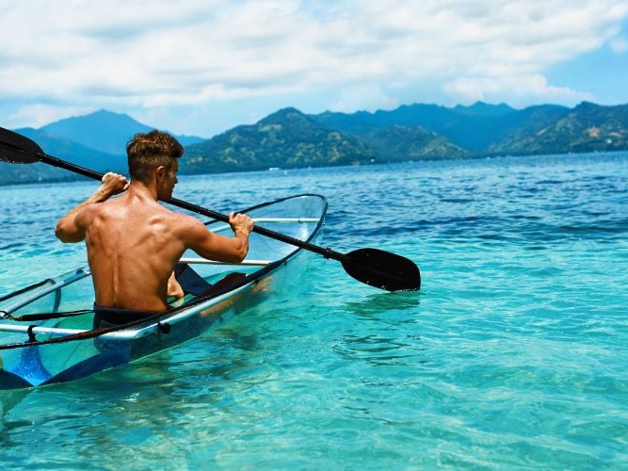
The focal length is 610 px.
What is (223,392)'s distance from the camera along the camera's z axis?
6.27 m

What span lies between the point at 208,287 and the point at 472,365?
4.27m

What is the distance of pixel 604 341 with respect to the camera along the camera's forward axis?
7335 millimetres

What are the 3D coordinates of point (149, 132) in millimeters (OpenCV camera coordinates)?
(-1663, -1042, 6226)

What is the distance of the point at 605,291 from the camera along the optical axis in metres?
9.92

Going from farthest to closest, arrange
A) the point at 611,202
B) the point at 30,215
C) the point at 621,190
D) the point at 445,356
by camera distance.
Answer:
the point at 30,215
the point at 621,190
the point at 611,202
the point at 445,356

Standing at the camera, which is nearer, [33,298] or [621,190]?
[33,298]

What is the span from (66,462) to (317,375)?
8.95 feet

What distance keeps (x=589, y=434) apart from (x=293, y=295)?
21.5ft

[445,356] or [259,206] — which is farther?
[259,206]

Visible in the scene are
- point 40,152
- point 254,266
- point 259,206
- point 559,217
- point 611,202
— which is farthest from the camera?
point 611,202

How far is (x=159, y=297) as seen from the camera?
6.44m

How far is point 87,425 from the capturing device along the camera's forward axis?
5559 mm

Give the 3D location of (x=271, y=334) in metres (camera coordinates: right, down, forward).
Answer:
(-0.58, 1.37, 8.45)

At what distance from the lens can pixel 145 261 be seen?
6112 millimetres

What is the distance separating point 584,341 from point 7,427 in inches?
251

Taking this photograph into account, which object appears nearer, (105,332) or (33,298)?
(105,332)

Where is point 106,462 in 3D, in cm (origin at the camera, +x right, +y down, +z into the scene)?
(-163, 179, 485)

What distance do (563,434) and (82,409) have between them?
4382 mm

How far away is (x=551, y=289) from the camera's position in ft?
33.8

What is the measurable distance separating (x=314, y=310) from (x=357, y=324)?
1.18m

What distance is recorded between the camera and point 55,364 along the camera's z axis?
596 cm

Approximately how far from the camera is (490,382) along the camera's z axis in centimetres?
619
